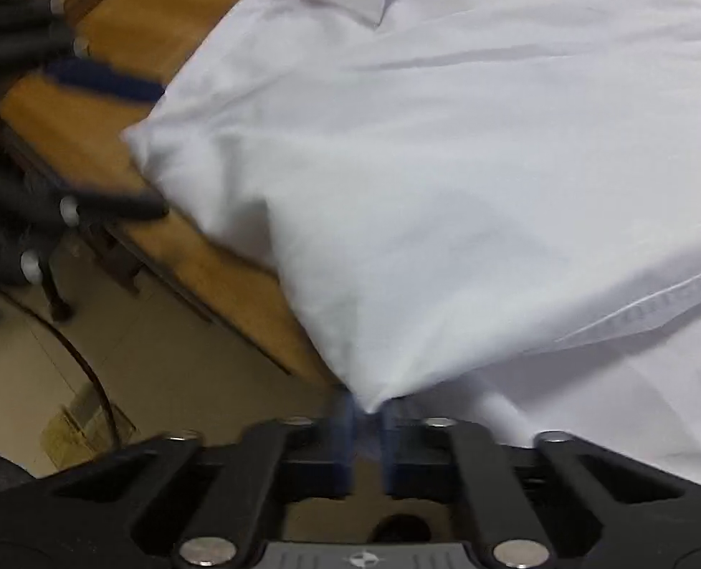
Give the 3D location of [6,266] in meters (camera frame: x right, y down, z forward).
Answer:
(-0.113, -0.005, 0.146)

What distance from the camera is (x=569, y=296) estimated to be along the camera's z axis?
148 millimetres

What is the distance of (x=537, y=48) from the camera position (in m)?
0.219

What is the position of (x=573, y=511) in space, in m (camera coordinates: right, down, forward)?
(0.032, 0.033, 0.067)

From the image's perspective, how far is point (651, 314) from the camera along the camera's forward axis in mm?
149

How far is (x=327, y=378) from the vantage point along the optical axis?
0.615 ft

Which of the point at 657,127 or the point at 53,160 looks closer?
the point at 657,127

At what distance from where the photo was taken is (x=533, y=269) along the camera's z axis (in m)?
0.162

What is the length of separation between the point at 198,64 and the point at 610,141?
0.233m

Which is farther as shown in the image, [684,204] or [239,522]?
[684,204]

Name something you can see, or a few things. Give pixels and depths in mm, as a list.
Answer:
- shirt [523,144]: 195 mm

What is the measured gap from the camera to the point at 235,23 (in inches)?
11.75

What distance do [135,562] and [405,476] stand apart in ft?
0.176

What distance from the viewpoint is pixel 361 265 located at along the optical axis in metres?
0.173

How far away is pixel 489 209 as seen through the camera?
0.179 metres

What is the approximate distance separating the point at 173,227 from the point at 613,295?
0.190 m

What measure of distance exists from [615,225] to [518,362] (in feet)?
0.195

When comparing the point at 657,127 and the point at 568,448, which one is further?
the point at 657,127
